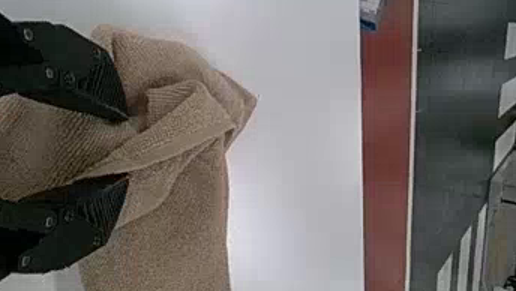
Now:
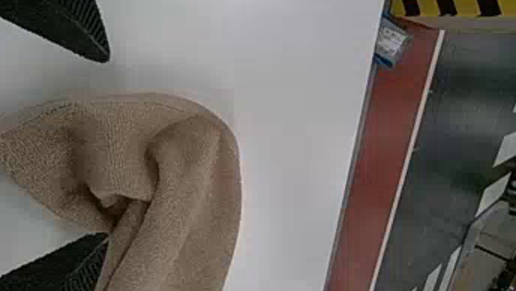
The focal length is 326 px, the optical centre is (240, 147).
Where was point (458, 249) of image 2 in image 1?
[484, 208]
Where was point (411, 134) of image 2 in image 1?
[410, 96]
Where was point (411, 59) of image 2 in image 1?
[393, 19]
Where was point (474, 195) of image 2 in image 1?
[487, 151]
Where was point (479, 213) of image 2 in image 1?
[496, 167]
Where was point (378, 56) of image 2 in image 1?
[361, 21]
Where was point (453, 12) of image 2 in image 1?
out of view
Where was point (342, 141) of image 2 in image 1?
[347, 48]
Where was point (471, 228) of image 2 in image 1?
[492, 184]
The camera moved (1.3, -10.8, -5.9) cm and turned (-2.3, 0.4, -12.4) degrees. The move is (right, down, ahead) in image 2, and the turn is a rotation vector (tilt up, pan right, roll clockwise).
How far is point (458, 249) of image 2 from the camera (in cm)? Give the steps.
Match in image 1: (484, 208)
Lens distortion: small
Corrected for the turn = (484, 208) rotated by (2.3, -0.4, 12.4) degrees = (461, 244)
Shift in y = 244 − 249 = -5 px, too small to triangulate
Depth by eye ≈ 542.0 cm
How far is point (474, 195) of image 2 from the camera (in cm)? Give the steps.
Match in image 1: (487, 151)
Lens distortion: small
Corrected for the turn = (487, 151) rotated by (2.3, -0.4, 12.4) degrees = (478, 190)
Shift in y = 190 − 195 = -5 px, too small to triangulate
Depth by eye ≈ 510.3 cm
